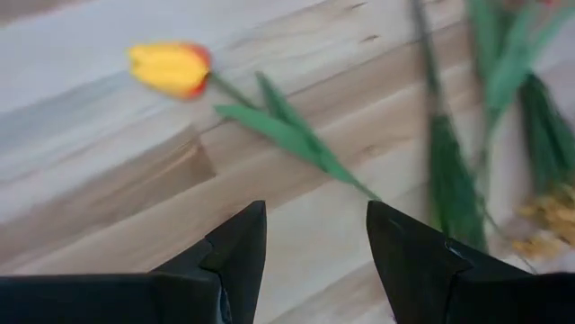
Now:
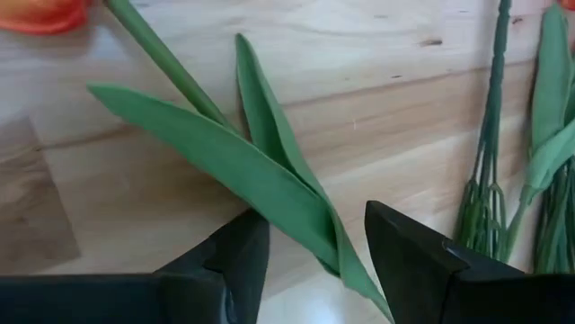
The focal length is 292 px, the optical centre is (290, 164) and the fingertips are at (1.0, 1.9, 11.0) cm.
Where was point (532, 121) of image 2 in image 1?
[478, 60]
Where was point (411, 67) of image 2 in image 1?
[358, 56]
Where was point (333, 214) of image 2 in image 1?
[318, 139]
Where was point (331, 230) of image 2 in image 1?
[315, 148]
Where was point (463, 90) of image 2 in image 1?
[404, 58]
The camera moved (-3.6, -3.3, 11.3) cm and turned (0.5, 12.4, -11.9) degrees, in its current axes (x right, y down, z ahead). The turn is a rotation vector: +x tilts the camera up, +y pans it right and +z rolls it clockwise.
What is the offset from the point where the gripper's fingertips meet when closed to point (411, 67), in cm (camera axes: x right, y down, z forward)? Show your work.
Match in image 1: (358, 56)
Lens distortion: small
Corrected for the turn = (358, 56) rotated by (-0.5, -12.4, 11.9) degrees = (314, 72)
Shift in x = 314 − 411 = -97 px
Pixels from centre = 314 − 290 = 24 px
Depth = (focal length × move right − pixels from centre × move ahead) / shift = (292 × (-3.6) − 24 × 11.3) / (-97) = (-1051.2 − 271.2) / (-97) = -1322.4 / (-97) = 13.6 cm
Right of the camera = (x − centre x) × depth / focal length = (411 − 290) × 13.6 / 292 = 5.6 cm
Down from the camera = (y − centre y) × depth / focal length = (67 − 164) × 13.6 / 292 = -4.5 cm
Offset = (right, down, depth) − fingertips = (5.6, -4.5, 13.6) − (1.0, 1.9, 11.0) = (4.6, -6.4, 2.6) cm
Would closing now pinch that exact spot? no
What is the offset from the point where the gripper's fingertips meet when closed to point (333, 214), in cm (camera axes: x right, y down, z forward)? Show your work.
Match in image 1: (318, 139)
Lens distortion: small
Corrected for the turn = (318, 139) rotated by (-0.5, -12.4, 11.9) degrees = (259, 141)
Shift in x = 259 − 333 = -74 px
Pixels from centre = 259 − 290 = -31 px
Depth = (focal length × move right − pixels from centre × move ahead) / shift = (292 × (-3.6) − (-31) × 11.3) / (-74) = (-1051.2 − (-350.3)) / (-74) = -700.9 / (-74) = 9.5 cm
Right of the camera = (x − centre x) × depth / focal length = (333 − 290) × 9.5 / 292 = 1.4 cm
Down from the camera = (y − centre y) × depth / focal length = (214 − 164) × 9.5 / 292 = 1.6 cm
Offset = (right, down, depth) − fingertips = (1.4, 1.6, 9.5) − (1.0, 1.9, 11.0) = (0.4, -0.3, -1.5) cm
Would closing now pinch that exact spot? yes
